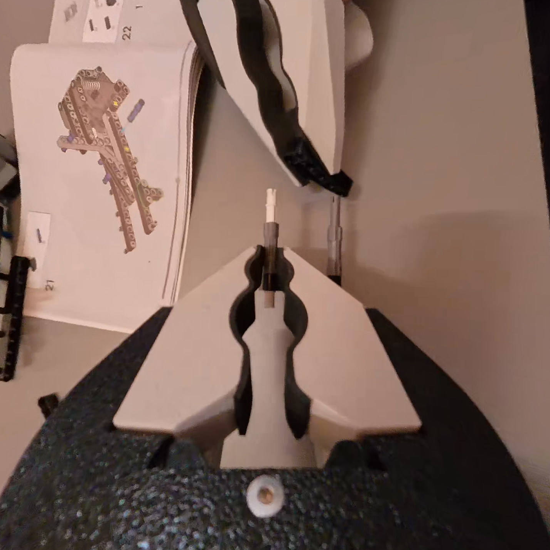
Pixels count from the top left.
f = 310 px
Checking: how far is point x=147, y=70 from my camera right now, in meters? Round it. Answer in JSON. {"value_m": 0.19}
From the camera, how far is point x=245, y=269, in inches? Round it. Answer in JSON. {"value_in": 5}
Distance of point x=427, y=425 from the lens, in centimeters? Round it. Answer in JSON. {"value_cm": 6}
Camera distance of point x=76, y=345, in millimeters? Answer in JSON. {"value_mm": 207}
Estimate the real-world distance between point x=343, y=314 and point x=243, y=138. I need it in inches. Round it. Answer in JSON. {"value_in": 6}
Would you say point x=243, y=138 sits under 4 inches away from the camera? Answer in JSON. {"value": false}
